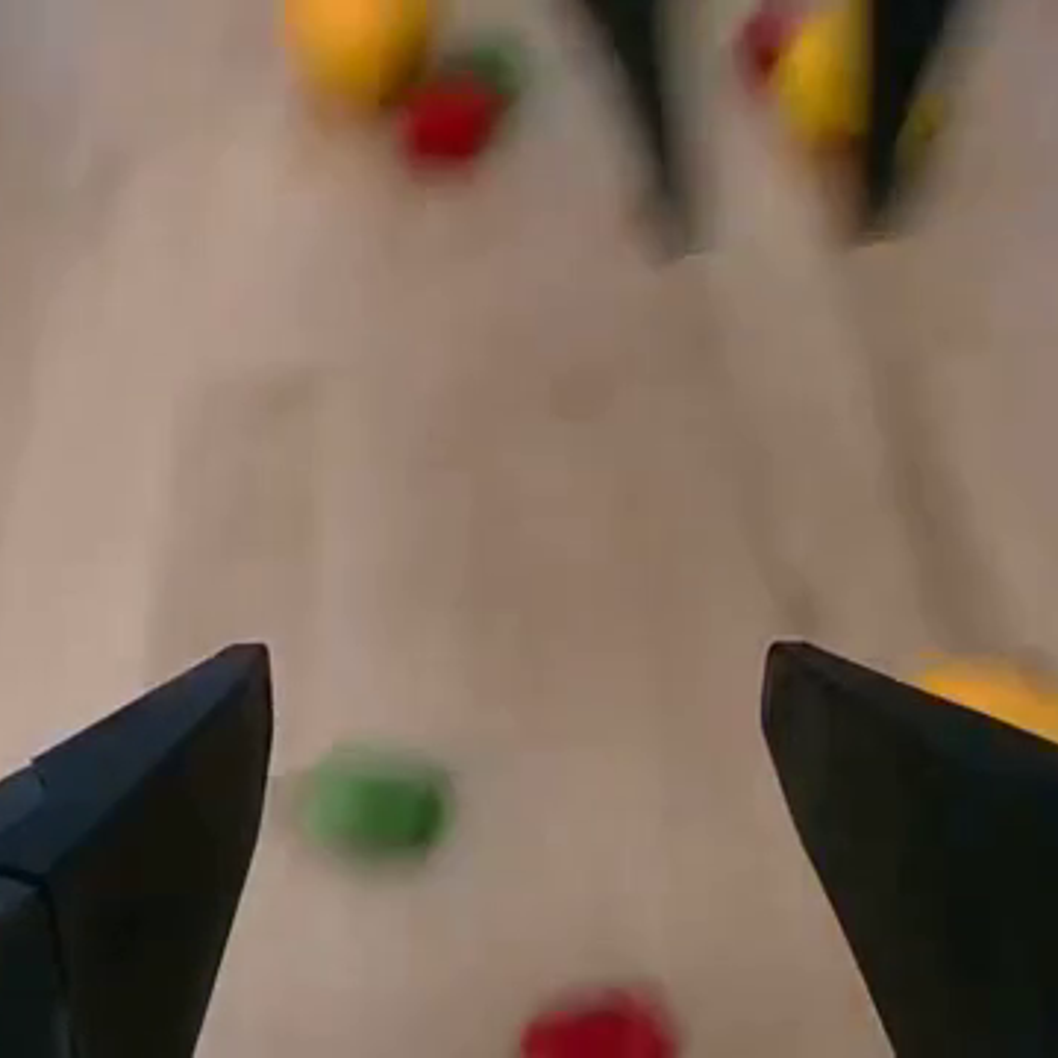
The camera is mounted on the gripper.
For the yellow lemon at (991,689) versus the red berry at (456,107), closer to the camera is the yellow lemon.
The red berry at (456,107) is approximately 0.036 m in width.
